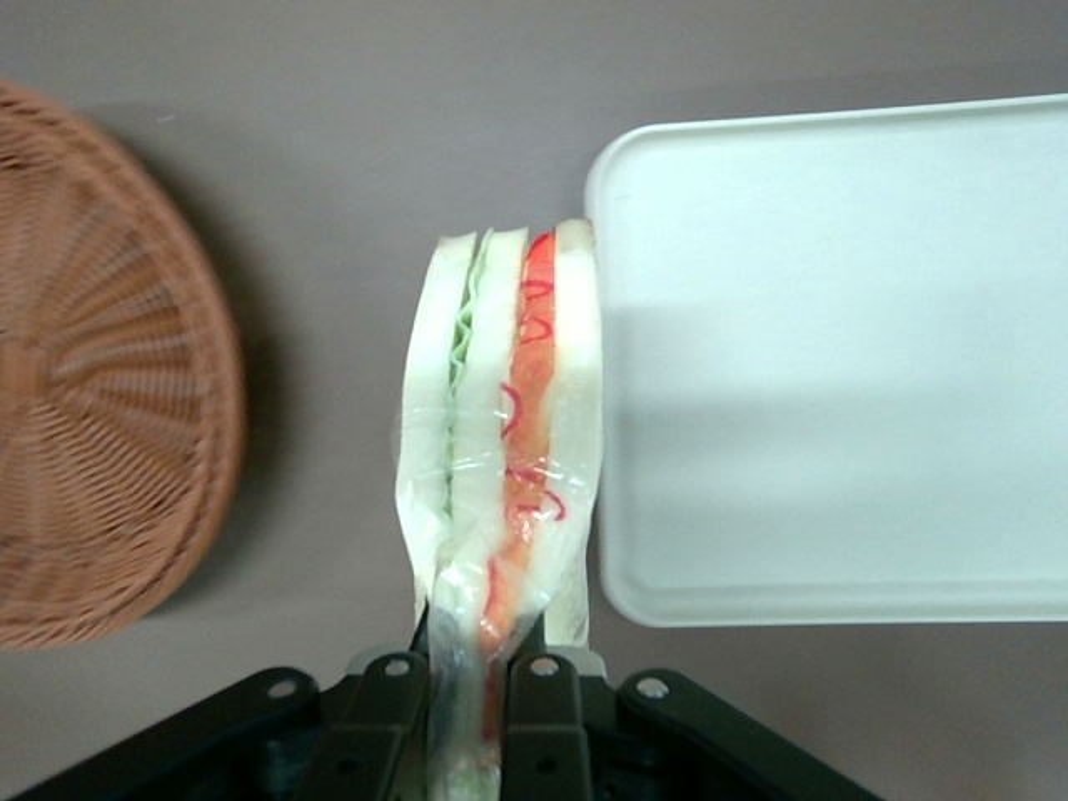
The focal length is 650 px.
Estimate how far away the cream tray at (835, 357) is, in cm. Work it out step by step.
Physical size ≈ 26.9 cm
Edge pixels: (826, 114), (833, 623)
Size in pixels = √((833 - 826)² + (623 - 114)²) = 509 px
Distance = focal length × physical size / size in pixels = 650 × 26.9 / 509 = 34.4 cm
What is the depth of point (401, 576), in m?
0.381
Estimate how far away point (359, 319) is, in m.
0.354
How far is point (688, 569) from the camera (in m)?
0.365
